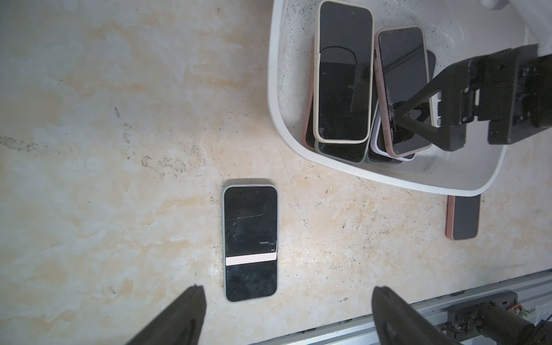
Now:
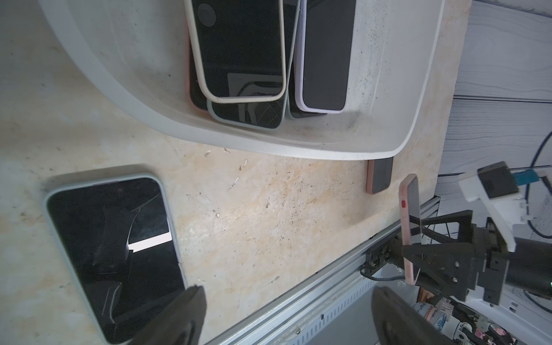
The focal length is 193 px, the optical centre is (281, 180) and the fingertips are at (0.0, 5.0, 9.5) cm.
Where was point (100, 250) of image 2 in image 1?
[238, 228]
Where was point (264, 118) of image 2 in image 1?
[351, 154]
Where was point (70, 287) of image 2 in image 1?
[218, 248]
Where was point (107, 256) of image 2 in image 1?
[240, 234]
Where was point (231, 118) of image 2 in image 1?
[329, 153]
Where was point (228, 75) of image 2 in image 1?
[331, 127]
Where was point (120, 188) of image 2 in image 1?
[257, 190]
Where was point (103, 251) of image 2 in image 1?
[240, 229]
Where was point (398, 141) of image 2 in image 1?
[479, 182]
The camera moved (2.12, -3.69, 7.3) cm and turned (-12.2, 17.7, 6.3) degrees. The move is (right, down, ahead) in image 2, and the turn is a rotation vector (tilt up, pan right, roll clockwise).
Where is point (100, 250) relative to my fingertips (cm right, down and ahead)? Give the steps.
In image 1: (238, 228)
Lens distortion: small
With the camera's turn undone = (238, 228) rotated by (12.2, -17.7, -6.3) degrees = (175, 197)
Disparity in x = 175 - 100 = 75 px
Pixels from centre = 175 - 281 = -106 px
Depth = (focal length * move right - pixels from centre * move ahead) / disparity = (193 * 2.12 - (-106) * 7.3) / 75 = (409.16 - (-773.8)) / 75 = 1182.96 / 75 = 15.8 cm
Right of the camera: about -14.9 cm
Down from the camera: about 5.3 cm
From the fingertips = (right, down, depth) - fingertips = (-14.9, 5.3, 15.8) - (0.0, 5.0, 9.5) = (-14.9, 0.3, 6.3) cm
Between the fingers? no
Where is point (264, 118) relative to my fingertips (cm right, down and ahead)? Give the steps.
In image 1: (351, 154)
Lens distortion: small
With the camera's turn undone = (351, 154) rotated by (12.2, -17.7, -6.3) degrees = (285, 109)
Disparity in x = 285 - 264 = 21 px
Pixels from centre = 285 - 281 = 4 px
Depth = (focal length * move right - pixels from centre * move ahead) / disparity = (193 * 2.12 - 4 * 7.3) / 21 = (409.16 - 29.2) / 21 = 379.96 / 21 = 18.1 cm
Right of the camera: about -1.6 cm
Down from the camera: about -5.5 cm
From the fingertips = (right, down, depth) - fingertips = (-1.6, -5.5, 18.1) - (0.0, 5.0, 9.5) = (-1.6, -10.5, 8.6) cm
Between the fingers? no
